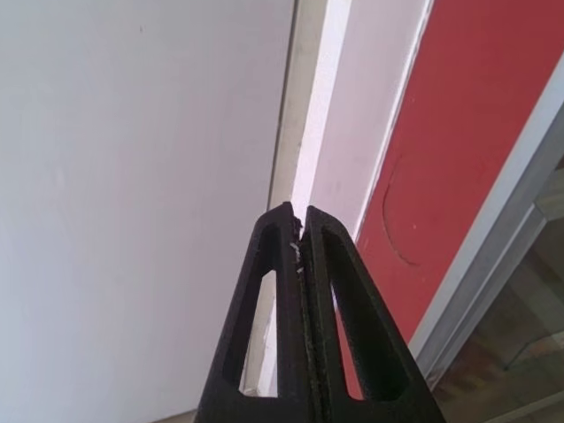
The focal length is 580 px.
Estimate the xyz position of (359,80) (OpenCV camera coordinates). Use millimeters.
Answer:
(79, -134, 615)

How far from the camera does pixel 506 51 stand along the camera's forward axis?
500mm

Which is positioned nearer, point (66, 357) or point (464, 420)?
point (66, 357)

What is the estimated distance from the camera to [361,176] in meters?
0.722

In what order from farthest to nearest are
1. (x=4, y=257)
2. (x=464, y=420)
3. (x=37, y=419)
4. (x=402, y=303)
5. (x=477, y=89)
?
(x=464, y=420)
(x=37, y=419)
(x=402, y=303)
(x=4, y=257)
(x=477, y=89)

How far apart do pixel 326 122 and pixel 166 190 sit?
0.195 metres

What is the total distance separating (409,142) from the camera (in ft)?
2.131

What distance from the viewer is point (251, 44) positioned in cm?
57.5

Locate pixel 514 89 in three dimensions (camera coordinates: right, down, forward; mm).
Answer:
(192, -100, 499)

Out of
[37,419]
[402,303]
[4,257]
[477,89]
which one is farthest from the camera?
[37,419]

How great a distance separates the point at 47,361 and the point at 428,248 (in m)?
0.548

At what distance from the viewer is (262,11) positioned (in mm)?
555

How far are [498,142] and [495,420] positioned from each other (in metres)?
0.861

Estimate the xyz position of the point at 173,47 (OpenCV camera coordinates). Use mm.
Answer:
(-101, -152, 543)

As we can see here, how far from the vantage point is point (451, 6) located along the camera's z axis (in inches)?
21.66

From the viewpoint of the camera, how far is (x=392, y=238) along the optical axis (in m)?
0.723

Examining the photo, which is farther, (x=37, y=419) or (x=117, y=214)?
(x=37, y=419)

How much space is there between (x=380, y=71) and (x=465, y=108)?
102 millimetres

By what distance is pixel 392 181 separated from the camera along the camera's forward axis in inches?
27.51

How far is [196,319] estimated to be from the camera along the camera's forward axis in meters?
0.872

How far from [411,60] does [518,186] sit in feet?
0.590

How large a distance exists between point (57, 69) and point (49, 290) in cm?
30.7

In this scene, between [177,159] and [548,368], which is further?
[548,368]
